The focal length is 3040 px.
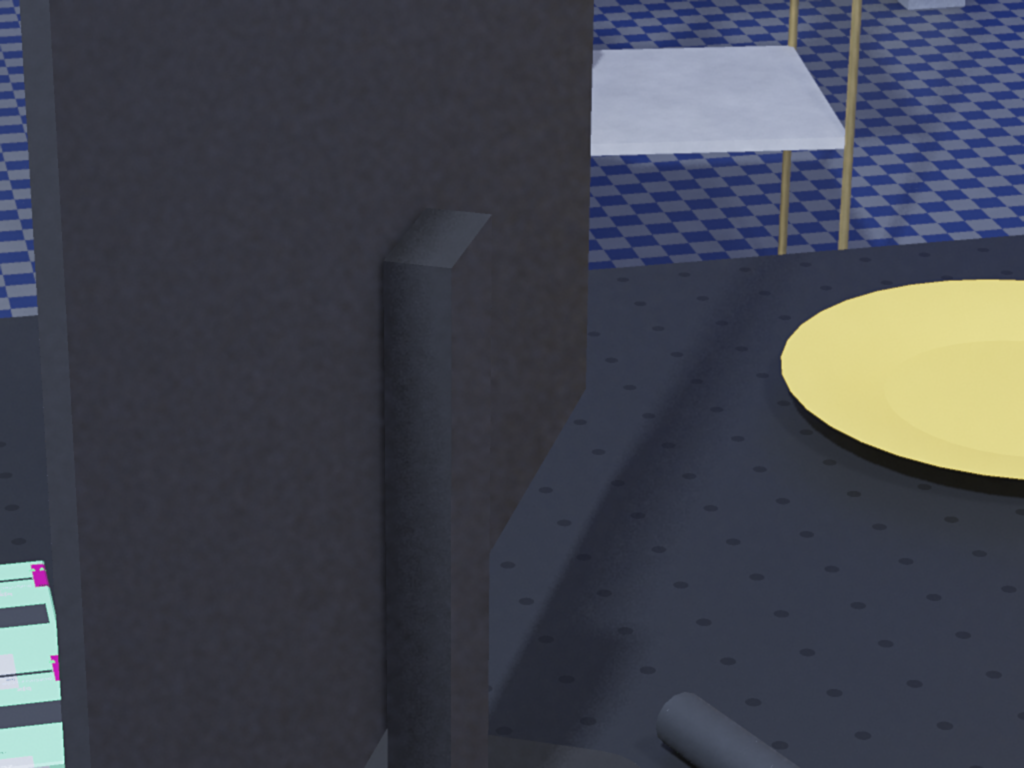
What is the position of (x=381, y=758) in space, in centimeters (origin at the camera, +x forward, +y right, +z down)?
(128.6, -5.5, 15.8)

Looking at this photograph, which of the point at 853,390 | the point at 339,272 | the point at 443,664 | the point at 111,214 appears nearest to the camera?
the point at 111,214

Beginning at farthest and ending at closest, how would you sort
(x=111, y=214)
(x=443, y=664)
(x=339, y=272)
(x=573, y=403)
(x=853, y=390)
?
(x=853, y=390) > (x=573, y=403) > (x=443, y=664) > (x=339, y=272) > (x=111, y=214)

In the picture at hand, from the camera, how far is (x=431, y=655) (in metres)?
1.14

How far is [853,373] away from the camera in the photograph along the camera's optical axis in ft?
5.45

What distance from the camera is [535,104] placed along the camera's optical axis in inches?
50.47

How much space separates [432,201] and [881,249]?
761 millimetres

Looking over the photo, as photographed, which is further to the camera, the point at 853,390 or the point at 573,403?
the point at 853,390

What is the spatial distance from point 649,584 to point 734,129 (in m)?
1.81

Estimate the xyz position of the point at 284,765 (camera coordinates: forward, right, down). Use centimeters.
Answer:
(103.1, -7.7, 12.9)

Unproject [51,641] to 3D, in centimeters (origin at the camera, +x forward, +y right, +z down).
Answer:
(119.9, -18.1, 10.1)

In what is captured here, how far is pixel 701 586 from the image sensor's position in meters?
1.45

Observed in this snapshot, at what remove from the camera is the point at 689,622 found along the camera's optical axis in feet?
4.65

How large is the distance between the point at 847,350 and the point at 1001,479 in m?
0.15

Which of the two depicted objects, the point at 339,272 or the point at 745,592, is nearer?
the point at 339,272

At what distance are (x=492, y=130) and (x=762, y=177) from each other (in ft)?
8.96

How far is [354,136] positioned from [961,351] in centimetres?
74.2

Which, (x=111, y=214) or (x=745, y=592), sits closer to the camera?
(x=111, y=214)

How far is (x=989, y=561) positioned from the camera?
4.849 ft

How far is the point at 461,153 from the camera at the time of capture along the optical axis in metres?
1.17

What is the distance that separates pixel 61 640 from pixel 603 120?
7.997 ft

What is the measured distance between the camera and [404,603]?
1.13 metres

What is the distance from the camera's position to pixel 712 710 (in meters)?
1.29
